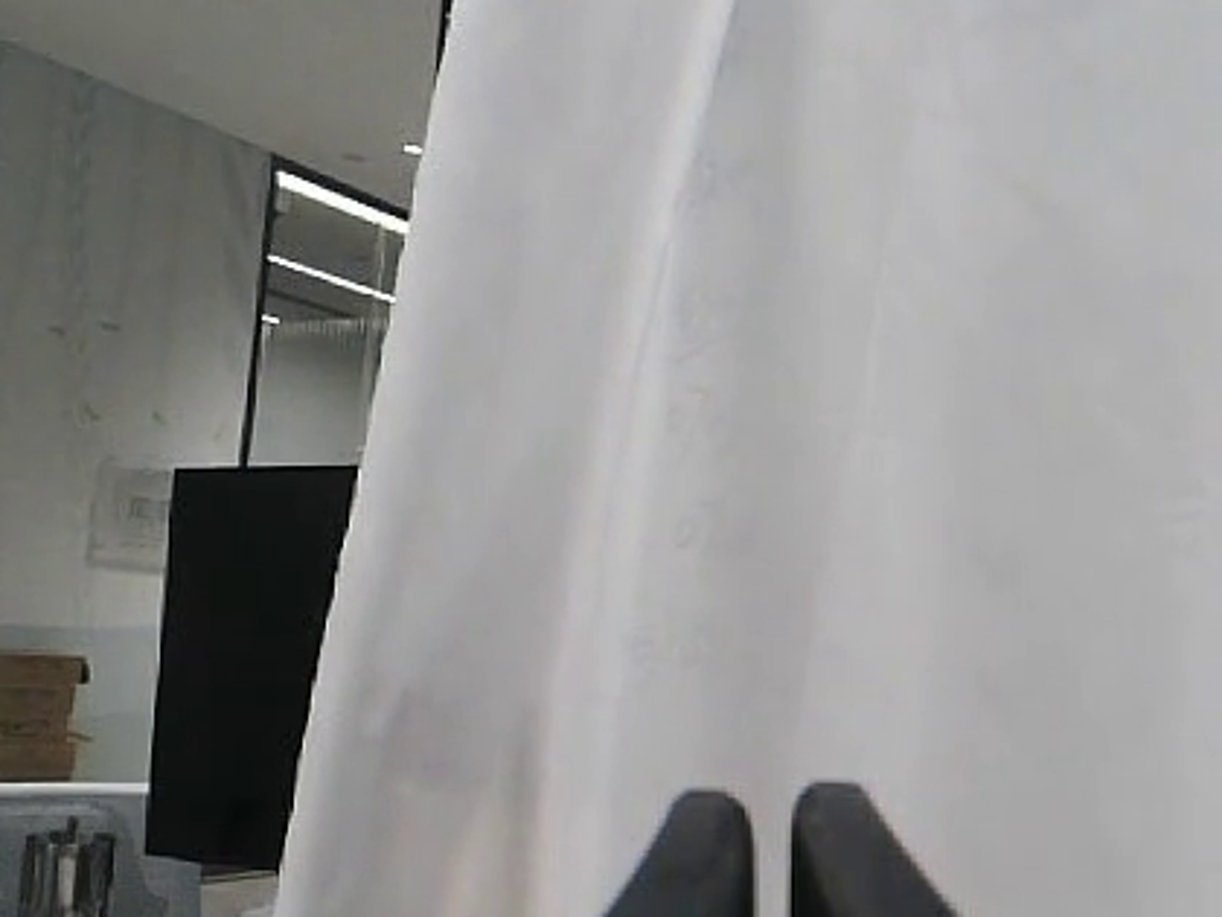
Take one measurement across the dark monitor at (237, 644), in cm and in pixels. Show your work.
Real size ≈ 37.3 cm
Edge pixels: (201, 861), (266, 471)
Apparent size = √((266 − 201)² + (861 − 471)²) = 395 px
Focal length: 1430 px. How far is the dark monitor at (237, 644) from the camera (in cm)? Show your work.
Distance from the camera = focal length × real size / apparent size = 1430 × 37.3 / 395 = 135.0 cm
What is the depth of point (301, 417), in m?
5.79
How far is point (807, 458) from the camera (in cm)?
84.1
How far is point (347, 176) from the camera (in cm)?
585.7
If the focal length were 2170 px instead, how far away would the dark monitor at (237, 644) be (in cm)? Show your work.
Distance from the camera = focal length × real size / apparent size = 2170 × 37.3 / 395 = 204.9 cm
